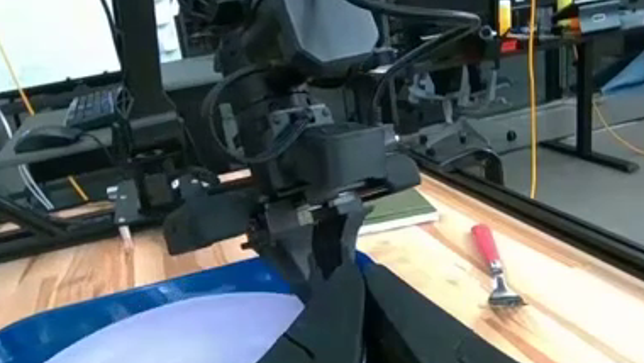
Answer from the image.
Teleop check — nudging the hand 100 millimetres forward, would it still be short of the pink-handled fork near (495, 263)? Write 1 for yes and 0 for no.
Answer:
1
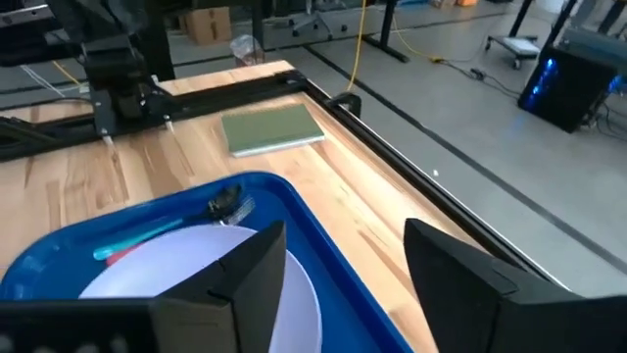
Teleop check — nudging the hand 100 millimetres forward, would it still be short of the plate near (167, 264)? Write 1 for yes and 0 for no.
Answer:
1
